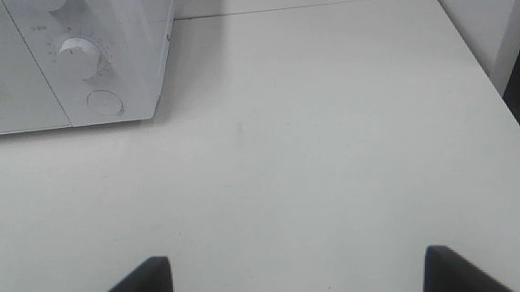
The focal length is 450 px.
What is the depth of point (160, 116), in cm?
55.9
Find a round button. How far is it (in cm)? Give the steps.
Location: (79, 56)
Endpoints: (79, 38), (79, 78)
Span in pixels = 78 − 38 = 40 px
Real span ≈ 3.8 cm
Depth = focal length × real span ÷ span in pixels = 450 × 3.8 ÷ 40 = 42.8 cm
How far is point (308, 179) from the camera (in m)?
0.478
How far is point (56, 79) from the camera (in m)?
0.479
